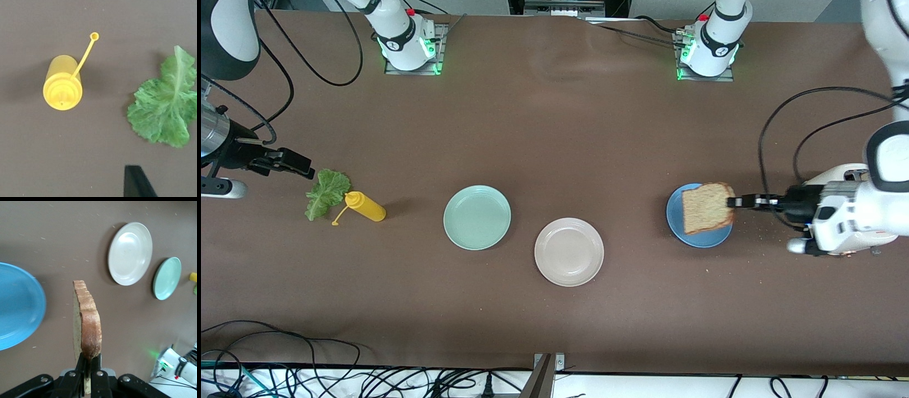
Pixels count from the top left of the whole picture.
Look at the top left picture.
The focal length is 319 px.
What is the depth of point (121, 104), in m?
0.532
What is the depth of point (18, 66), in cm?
52.5
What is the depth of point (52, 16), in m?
0.509
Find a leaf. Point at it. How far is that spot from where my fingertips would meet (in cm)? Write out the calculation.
Where the fingertips would meet: at (33, 172), depth ≈ 16.4 cm
Leaf: at (167, 100), depth ≈ 50.8 cm
Ahead = object depth - fingertip depth = 50.8 - 16.4 = 34.4 cm
Right of the fingertips ≈ 19.2 cm
Down from the fingertips ≈ 1.1 cm
Total distance = √(ahead² + right² + down²) = √(34.4² + 19.2² + 1.1²) = 39.4 cm
